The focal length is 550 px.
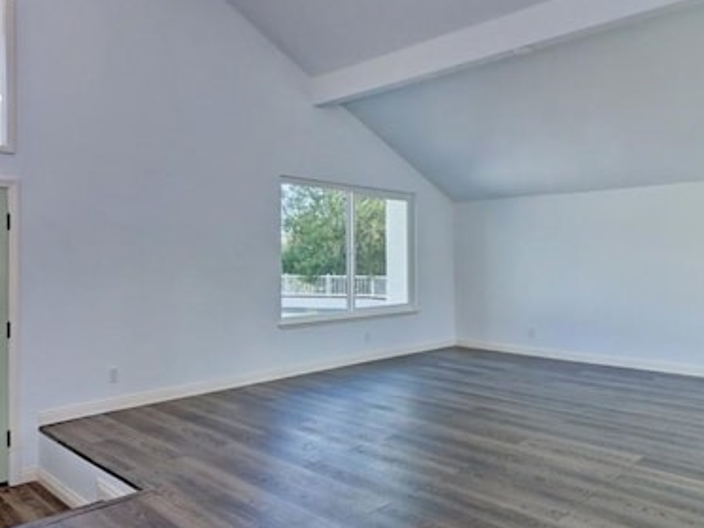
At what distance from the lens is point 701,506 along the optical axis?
3.24 meters

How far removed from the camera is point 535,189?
7.81 m

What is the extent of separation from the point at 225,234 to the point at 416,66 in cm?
244

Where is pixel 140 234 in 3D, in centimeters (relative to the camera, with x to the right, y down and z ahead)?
(-189, -26, 463)

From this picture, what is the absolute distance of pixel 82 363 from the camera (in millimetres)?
4213

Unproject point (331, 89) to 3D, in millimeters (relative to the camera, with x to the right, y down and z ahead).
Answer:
(-268, -1925, 6085)

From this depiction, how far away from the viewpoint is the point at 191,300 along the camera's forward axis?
5031 mm

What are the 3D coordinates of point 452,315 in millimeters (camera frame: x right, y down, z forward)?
(1463, 800, 8704)

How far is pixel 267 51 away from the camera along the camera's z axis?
229 inches

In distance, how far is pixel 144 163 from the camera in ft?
15.3

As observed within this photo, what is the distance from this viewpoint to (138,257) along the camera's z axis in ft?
15.1

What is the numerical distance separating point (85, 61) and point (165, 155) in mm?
1008

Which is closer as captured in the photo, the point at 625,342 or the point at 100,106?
the point at 100,106

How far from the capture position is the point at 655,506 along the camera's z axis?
10.5 feet

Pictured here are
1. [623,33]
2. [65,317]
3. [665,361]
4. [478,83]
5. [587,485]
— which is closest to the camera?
[587,485]

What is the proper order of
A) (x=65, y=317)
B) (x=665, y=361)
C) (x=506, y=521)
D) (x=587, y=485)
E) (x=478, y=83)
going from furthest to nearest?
(x=665, y=361), (x=478, y=83), (x=65, y=317), (x=587, y=485), (x=506, y=521)

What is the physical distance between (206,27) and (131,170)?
5.66 ft

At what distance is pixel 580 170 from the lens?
705cm

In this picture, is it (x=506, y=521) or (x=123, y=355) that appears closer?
(x=506, y=521)

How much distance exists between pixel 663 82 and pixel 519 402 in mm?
3149

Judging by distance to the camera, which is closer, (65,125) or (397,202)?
(65,125)

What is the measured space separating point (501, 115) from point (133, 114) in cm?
393

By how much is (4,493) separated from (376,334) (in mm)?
4668
